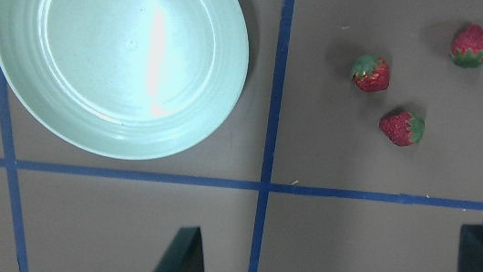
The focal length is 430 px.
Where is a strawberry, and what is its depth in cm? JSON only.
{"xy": [470, 46], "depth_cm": 35.3}
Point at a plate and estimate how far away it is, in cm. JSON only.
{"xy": [124, 47], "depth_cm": 35.7}
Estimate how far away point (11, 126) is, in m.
0.385
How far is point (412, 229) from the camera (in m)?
0.453
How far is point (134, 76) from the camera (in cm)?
36.7
